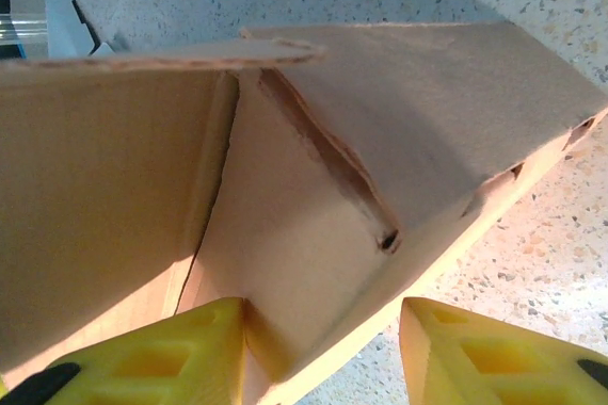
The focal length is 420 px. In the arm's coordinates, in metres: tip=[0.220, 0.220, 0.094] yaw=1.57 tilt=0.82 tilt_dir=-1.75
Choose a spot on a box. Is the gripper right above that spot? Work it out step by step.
Box: at (330, 225)
Where the gripper would land: (325, 320)
Offset right in the picture ≈ 0.012 m
Offset up in the picture ≈ 0.031 m
Picture right, in the arm's axes = (cos(yaw), sin(yaw)) = (cos(1.57), sin(1.57)) = (0.001, 1.000)
Picture up, in the arm's axes = (-sin(yaw), cos(yaw)) = (-1.000, 0.001)
Move = offset right × picture right + offset up × picture up = 0.012 × (0.001, 1.000) + 0.031 × (-1.000, 0.001) = (-0.031, 0.012) m
Goal = tip + move = (0.220, 0.220) + (-0.031, 0.012) = (0.189, 0.232) m
Distance to move = √((-0.031)² + 0.012²) = 0.033 m
Lined up (within 0.02 m)? 0.033 ≥ 0.02, so no
